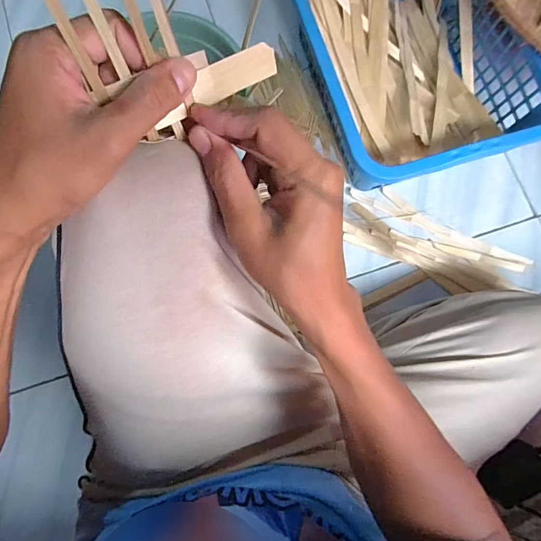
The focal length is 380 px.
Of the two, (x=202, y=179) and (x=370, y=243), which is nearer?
(x=202, y=179)

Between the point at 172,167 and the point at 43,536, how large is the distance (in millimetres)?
695

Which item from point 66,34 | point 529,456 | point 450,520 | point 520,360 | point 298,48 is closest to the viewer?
point 66,34

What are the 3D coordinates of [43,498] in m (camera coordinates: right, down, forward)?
(-0.375, 0.372, 0.615)

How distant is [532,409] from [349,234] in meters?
0.34

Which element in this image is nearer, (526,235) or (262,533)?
(262,533)

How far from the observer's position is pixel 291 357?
363mm

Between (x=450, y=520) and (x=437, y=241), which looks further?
(x=437, y=241)

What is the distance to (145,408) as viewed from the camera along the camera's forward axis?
0.970 ft

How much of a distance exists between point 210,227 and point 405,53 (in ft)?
1.92

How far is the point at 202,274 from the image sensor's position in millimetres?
247

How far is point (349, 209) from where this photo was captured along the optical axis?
0.67m

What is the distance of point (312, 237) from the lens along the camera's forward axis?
215 millimetres

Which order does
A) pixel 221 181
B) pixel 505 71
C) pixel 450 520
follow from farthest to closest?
pixel 505 71 → pixel 450 520 → pixel 221 181

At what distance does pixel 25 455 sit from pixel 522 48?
1008mm

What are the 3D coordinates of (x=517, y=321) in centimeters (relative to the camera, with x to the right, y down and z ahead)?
(31.6, 6.3, 52.0)

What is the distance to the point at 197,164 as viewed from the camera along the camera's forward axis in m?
0.22

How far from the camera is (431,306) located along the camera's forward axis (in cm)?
56.7

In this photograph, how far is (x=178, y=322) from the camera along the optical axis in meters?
0.26

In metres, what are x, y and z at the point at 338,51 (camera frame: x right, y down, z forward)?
(0.104, -0.347, 0.594)

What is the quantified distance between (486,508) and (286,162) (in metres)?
0.31

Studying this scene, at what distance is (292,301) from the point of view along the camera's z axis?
23.4 centimetres

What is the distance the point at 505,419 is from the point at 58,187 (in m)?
0.56
